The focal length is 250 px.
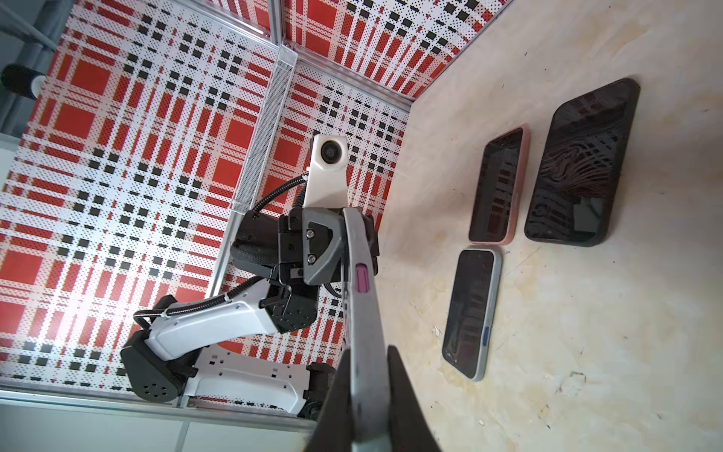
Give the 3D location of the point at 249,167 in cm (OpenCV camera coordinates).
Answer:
(-33.5, -14.2, 72.7)

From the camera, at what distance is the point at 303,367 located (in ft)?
1.577

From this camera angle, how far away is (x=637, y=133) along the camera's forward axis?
0.216 meters

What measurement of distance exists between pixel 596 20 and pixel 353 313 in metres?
0.405

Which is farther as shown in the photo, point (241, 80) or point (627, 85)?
point (241, 80)

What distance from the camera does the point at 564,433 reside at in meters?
0.207

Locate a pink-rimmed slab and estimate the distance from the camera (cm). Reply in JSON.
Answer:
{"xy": [499, 184], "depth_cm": 34.1}

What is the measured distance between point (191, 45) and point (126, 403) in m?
0.931

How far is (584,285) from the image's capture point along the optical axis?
0.730 ft

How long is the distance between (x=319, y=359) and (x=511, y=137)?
788mm

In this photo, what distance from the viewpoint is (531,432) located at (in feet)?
0.756

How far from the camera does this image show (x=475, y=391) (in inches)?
11.82

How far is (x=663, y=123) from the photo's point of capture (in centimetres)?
20.2

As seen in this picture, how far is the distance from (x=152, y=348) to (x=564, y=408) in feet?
1.602

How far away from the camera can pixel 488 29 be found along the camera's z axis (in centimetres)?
51.0

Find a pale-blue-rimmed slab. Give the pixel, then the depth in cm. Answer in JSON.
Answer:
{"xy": [471, 313], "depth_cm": 32.6}

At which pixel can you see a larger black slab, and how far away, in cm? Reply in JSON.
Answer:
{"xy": [579, 164], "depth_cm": 24.6}

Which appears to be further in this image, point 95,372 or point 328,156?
point 95,372

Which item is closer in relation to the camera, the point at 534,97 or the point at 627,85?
the point at 627,85

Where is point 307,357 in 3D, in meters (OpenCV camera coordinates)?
(-0.188, 0.407, 0.806)
